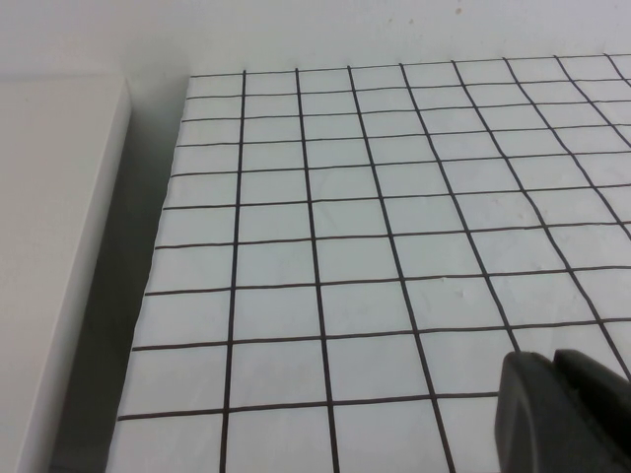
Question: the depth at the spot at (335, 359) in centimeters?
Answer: 31.0

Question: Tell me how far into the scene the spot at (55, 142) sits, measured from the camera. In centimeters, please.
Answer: 49.2

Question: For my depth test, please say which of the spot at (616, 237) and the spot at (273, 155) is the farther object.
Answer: spot at (273, 155)

